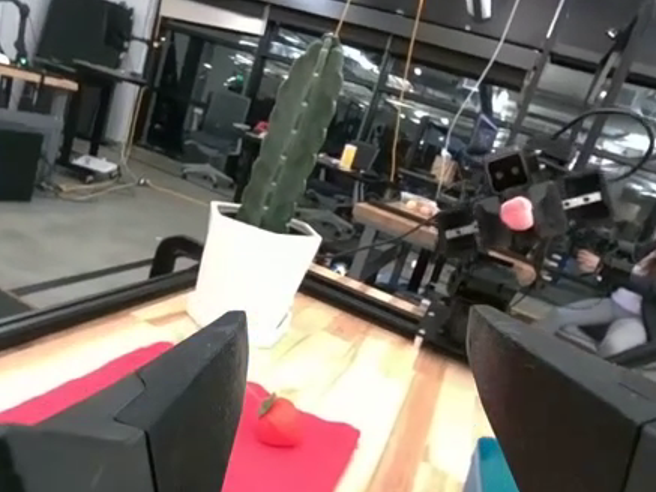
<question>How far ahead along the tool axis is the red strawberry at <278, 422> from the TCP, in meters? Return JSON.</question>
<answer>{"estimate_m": 0.235}</answer>
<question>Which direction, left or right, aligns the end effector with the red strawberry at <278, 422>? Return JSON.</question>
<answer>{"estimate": "left"}</answer>
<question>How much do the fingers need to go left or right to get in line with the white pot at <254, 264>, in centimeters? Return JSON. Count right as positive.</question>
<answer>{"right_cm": -7.5}</answer>
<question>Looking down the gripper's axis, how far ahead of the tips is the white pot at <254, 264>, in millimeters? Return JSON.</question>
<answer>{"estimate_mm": 408}</answer>
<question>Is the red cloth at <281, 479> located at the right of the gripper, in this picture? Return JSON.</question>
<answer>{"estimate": false}</answer>
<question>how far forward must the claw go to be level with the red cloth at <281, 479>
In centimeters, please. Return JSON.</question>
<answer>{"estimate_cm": 19.5}</answer>
